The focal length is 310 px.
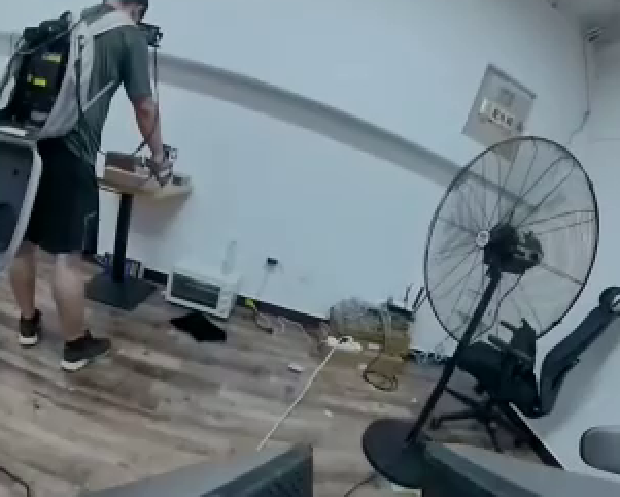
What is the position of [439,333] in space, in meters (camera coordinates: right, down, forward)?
(1.141, 0.740, 2.548)

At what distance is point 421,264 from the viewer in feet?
8.050

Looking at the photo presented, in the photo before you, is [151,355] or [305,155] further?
[305,155]

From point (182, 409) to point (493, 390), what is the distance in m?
1.622

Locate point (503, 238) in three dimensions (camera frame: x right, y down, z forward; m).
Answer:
(0.712, -0.055, 1.034)

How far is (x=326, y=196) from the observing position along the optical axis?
91.70 inches

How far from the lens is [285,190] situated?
91.15 inches

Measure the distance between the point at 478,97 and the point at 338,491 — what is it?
8.791ft

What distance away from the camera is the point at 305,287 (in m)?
2.484

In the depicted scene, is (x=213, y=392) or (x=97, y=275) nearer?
(x=213, y=392)

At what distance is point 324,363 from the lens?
2020mm

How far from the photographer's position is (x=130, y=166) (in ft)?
6.337

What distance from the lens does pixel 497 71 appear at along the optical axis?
81.23 inches

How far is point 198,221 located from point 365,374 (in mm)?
1642

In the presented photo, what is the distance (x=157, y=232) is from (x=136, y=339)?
93.3 centimetres

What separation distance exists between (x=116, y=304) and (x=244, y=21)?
79.80 inches

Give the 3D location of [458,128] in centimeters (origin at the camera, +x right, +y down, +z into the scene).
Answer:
(108.0, -93.4, 216.4)

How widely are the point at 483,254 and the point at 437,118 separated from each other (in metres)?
1.470

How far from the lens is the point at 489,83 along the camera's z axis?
208.5cm

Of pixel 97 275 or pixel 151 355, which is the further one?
pixel 97 275

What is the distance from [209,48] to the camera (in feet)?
6.581
